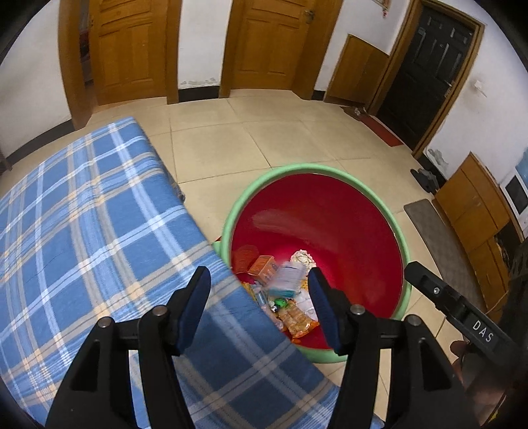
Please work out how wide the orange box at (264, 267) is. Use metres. about 0.047 m
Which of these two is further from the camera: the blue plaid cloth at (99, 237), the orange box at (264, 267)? the orange box
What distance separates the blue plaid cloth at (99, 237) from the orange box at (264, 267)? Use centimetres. about 30.1 cm
